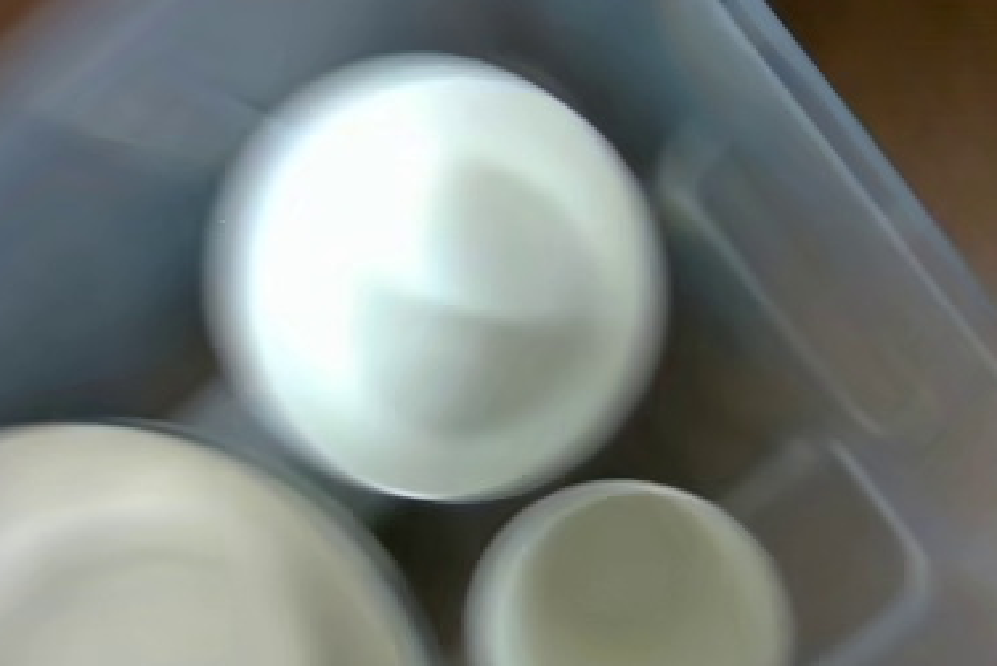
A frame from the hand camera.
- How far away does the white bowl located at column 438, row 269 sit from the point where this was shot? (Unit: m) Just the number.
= 0.279
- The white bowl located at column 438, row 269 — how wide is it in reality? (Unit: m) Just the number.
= 0.131
